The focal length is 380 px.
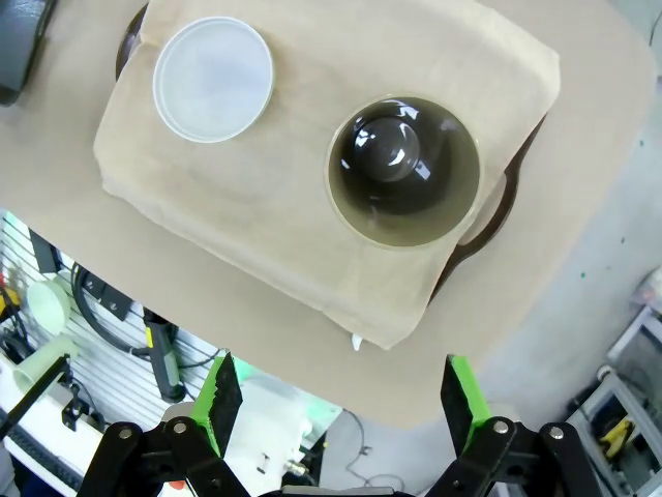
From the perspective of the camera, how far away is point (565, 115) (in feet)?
1.039

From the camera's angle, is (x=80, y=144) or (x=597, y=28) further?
(x=80, y=144)

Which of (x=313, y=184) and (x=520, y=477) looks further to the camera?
(x=313, y=184)

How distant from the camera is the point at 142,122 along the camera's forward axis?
0.338m

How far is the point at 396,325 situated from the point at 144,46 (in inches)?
15.55

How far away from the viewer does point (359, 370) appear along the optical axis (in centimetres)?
44.4

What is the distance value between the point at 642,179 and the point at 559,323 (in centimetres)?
72.7

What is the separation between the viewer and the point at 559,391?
5.040ft

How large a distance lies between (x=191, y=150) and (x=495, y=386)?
5.394ft

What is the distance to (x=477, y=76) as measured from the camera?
30.7 centimetres

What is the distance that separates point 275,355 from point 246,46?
346mm

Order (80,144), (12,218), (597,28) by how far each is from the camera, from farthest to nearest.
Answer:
(12,218) → (80,144) → (597,28)

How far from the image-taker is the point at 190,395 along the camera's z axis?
2.204 ft

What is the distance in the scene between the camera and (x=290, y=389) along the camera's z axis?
627mm

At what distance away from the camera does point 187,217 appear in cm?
37.0

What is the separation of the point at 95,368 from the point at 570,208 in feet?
2.977

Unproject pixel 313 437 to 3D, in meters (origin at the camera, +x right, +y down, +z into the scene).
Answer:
(-0.043, 0.350, 0.673)

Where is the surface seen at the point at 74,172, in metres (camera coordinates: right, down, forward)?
(-0.325, -0.105, 0.381)

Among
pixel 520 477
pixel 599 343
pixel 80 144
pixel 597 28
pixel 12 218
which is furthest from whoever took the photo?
pixel 599 343

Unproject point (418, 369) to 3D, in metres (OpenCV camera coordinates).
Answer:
(0.100, 0.137, 0.438)

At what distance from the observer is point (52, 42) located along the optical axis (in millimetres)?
318

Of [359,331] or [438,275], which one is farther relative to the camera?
[359,331]

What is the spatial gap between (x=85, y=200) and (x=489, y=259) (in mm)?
483
